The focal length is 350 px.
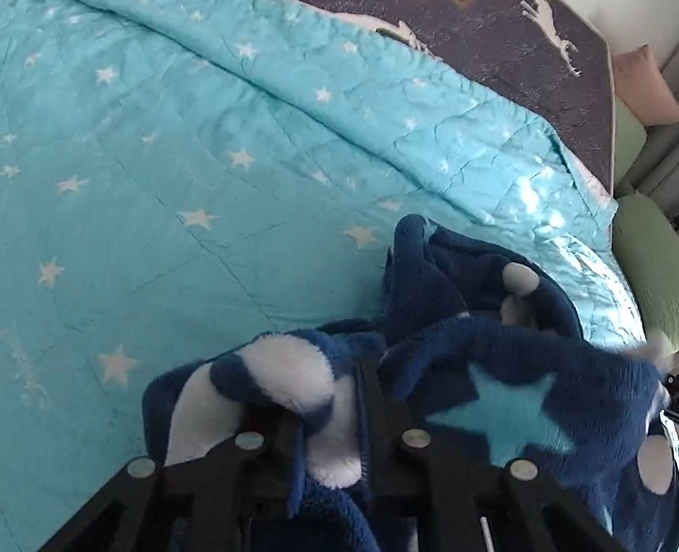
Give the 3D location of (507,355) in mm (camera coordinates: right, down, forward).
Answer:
(71, 33, 134)

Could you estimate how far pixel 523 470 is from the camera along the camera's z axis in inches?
2.45

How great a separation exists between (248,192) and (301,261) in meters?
0.093

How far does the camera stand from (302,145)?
367mm

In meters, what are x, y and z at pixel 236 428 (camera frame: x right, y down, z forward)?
(-0.028, 0.041, 0.087)

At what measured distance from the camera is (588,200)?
67.4 cm

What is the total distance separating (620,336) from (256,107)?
555 mm

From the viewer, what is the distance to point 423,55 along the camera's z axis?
47.0 cm

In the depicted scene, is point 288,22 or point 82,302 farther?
point 288,22

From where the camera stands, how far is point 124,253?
0.174 m

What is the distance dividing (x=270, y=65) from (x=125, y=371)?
36.3 cm

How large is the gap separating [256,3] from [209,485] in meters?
0.537

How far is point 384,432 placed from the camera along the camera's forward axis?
3.11 inches

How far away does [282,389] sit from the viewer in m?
0.089

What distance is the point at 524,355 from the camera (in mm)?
132

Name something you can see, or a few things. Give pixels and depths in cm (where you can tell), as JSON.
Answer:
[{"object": "turquoise quilt", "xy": [131, 163], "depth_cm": 24.9}, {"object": "pink pillow", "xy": [644, 89]}, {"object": "fleece garment", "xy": [515, 399]}]

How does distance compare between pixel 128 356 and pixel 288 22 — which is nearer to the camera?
pixel 128 356
